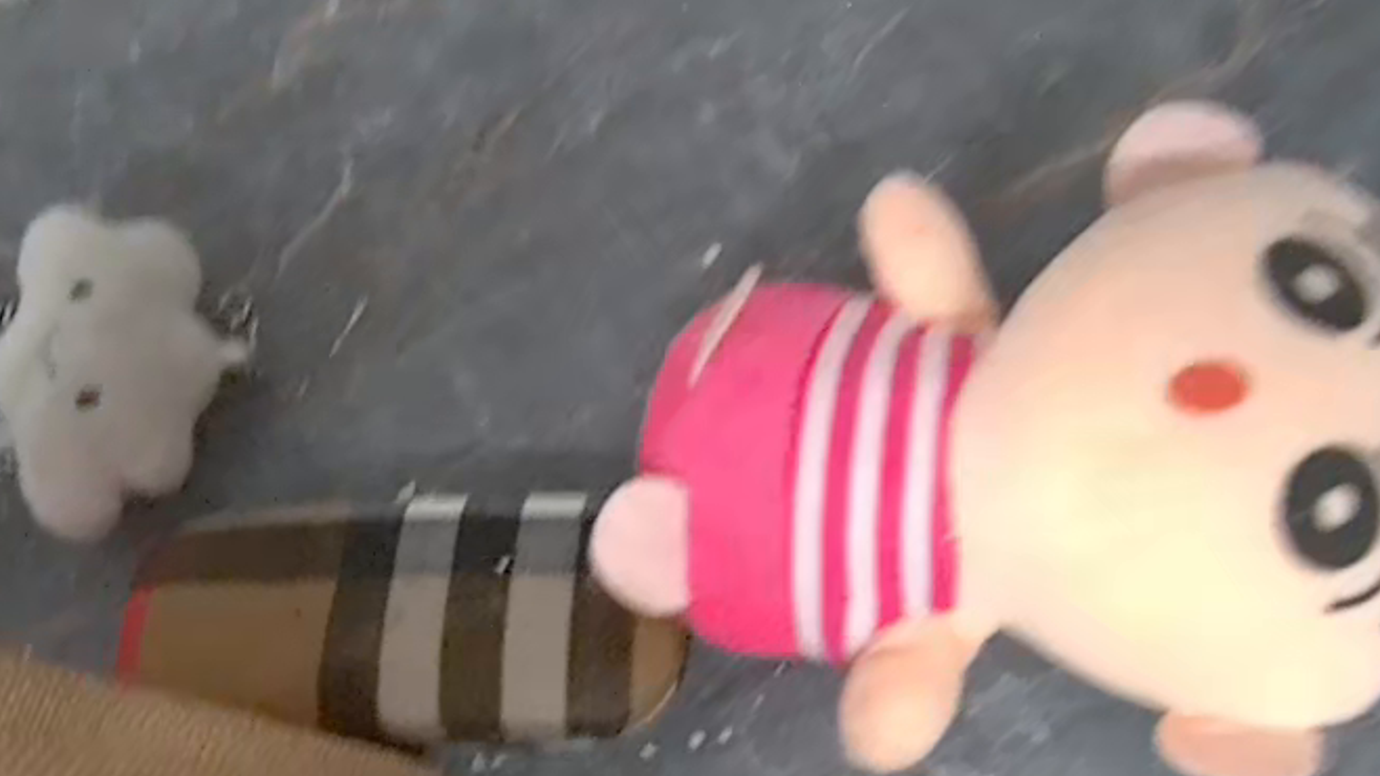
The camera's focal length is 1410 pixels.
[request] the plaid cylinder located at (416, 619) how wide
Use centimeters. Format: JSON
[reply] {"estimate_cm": 6.0}
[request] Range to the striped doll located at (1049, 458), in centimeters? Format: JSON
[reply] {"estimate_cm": 28.8}
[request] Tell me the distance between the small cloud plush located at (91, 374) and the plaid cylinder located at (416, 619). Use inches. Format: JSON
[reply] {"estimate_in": 4.9}
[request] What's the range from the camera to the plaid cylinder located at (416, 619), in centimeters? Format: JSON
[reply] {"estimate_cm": 36.2}
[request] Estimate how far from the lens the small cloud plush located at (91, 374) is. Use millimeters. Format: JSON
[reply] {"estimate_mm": 404}
